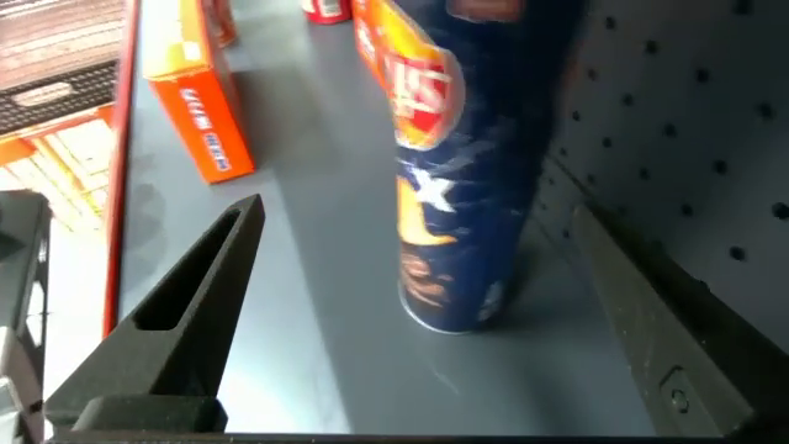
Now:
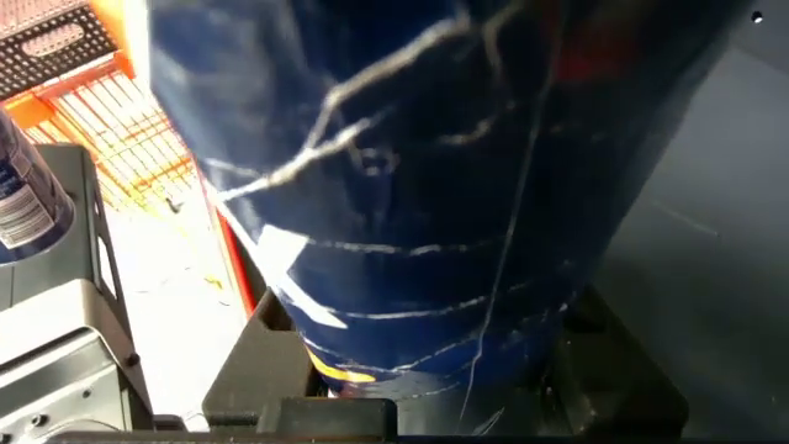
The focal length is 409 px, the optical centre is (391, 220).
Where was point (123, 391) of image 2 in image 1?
[18, 438]
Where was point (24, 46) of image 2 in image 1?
[15, 97]
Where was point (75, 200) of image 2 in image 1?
[22, 247]
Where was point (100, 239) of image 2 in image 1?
[36, 284]
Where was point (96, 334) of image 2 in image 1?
[6, 382]
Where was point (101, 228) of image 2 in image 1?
[41, 276]
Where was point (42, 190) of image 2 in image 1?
out of view
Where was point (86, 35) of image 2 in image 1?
[74, 92]
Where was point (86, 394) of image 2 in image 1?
out of view
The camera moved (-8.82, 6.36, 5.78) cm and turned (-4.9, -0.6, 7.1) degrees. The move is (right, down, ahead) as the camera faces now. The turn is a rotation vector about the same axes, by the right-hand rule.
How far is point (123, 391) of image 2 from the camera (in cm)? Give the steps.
Same point in image 1: (18, 438)
Lens distortion: small
With the camera's turn undone = (18, 438) rotated by (4.9, 0.6, -7.1) degrees = (68, 434)
Shift in x = 68 - 123 = -55 px
Pixels from centre = 68 - 391 = -323 px
Depth = (focal length · move right - pixels from centre · move ahead) / shift = (409 · (-8.82) - (-323) · 5.78) / (-55) = (-3607.38 - (-1866.94)) / (-55) = -1740.44 / (-55) = 31.6 cm
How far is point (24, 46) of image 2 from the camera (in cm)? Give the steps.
Same point in image 1: (15, 97)
Lens distortion: small
With the camera's turn undone = (15, 97) rotated by (4.9, 0.6, -7.1) degrees = (-1, 108)
Shift in y = 108 - 46 = 62 px
Pixels from centre = 108 - 220 = -112 px
Depth = (focal length · move down - pixels from centre · move ahead) / shift = (409 · 6.36 - (-112) · 5.78) / 62 = (2601.24 - (-647.36)) / 62 = 3248.6 / 62 = 52.4 cm
